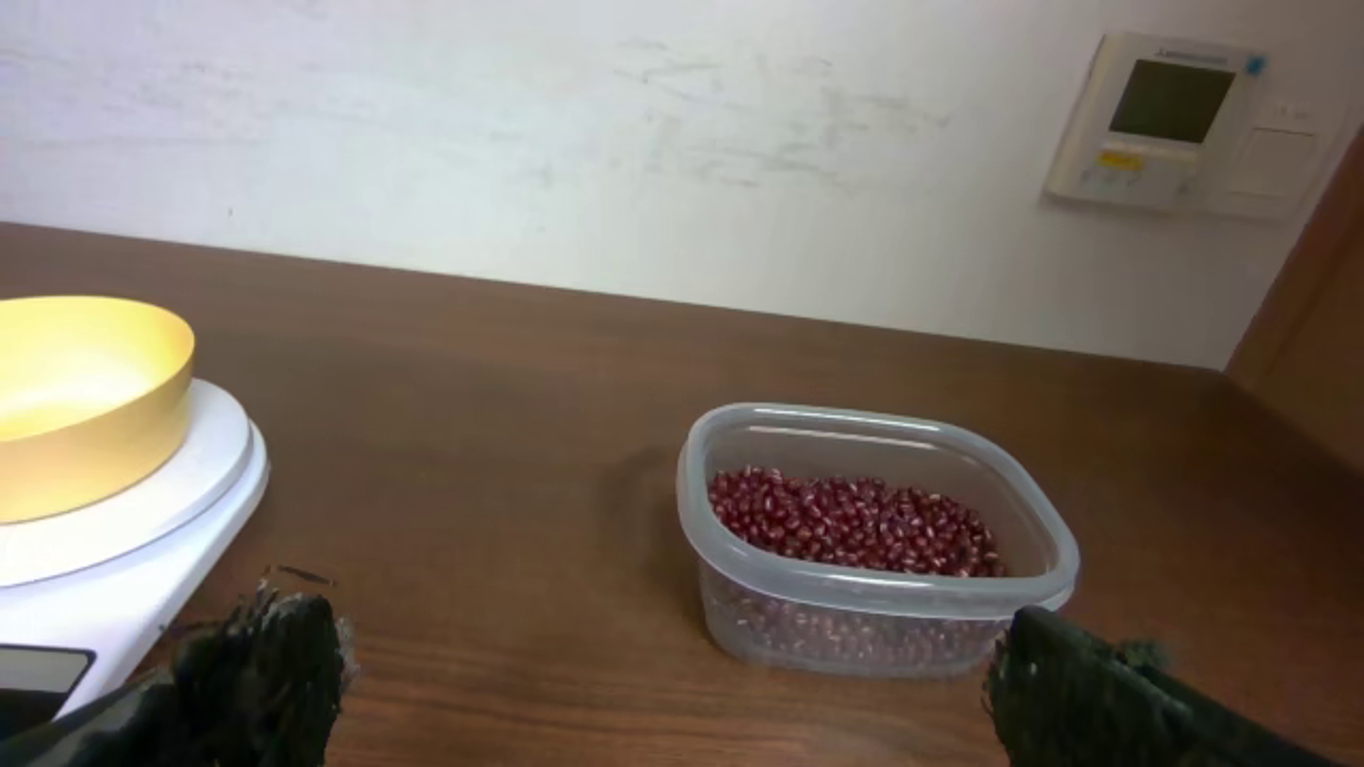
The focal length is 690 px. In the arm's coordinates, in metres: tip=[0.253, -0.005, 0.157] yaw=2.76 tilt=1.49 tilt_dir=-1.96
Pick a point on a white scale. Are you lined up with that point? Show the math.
White scale: at (107, 563)
Where the gripper would land if it went straight down: below the picture
Offset right in the picture ≈ -0.206 m
Offset up in the picture ≈ 0.132 m
Picture right, in the arm's axes = (cos(yaw), sin(yaw)) = (cos(2.76), sin(2.76)) = (-0.928, 0.372)
Picture up, in the arm's axes = (-sin(yaw), cos(yaw)) = (-0.372, -0.928)
Move = offset right · picture right + offset up · picture up = -0.206 · (-0.928, 0.372) + 0.132 · (-0.372, -0.928) = (0.142, -0.199) m
Goal = tip + move = (0.253, -0.005) + (0.142, -0.199) = (0.395, -0.204) m
Length of the move = √(0.142² + (-0.199)²) = 0.244 m
Lined up (within 0.02 m)? 0.244 ≥ 0.02, so no
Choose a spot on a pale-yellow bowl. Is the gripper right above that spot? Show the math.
Pale-yellow bowl: at (96, 352)
Where the gripper would land if it went straight down: below the picture
Offset right in the picture ≈ -0.264 m
Offset up in the picture ≈ 0.222 m
Picture right, in the arm's axes = (cos(yaw), sin(yaw)) = (cos(2.76), sin(2.76)) = (-0.928, 0.372)
Picture up, in the arm's axes = (-sin(yaw), cos(yaw)) = (-0.372, -0.928)
Move = offset right · picture right + offset up · picture up = -0.264 · (-0.928, 0.372) + 0.222 · (-0.372, -0.928) = (0.162, -0.304) m
Goal = tip + move = (0.253, -0.005) + (0.162, -0.304) = (0.415, -0.309) m
Length of the move = √(0.162² + (-0.304)²) = 0.344 m
Lined up (within 0.02 m)? 0.344 ≥ 0.02, so no
